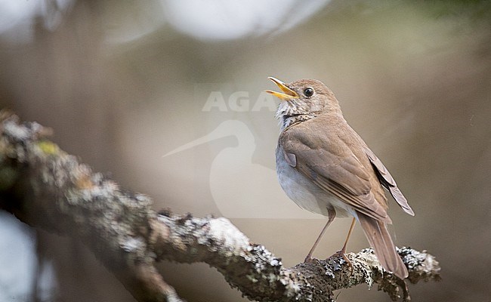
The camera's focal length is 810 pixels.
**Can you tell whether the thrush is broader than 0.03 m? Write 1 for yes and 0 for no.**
1

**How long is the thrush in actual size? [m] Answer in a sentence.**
I'd guess 0.155 m.

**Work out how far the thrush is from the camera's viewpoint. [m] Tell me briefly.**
Depth: 0.515 m.

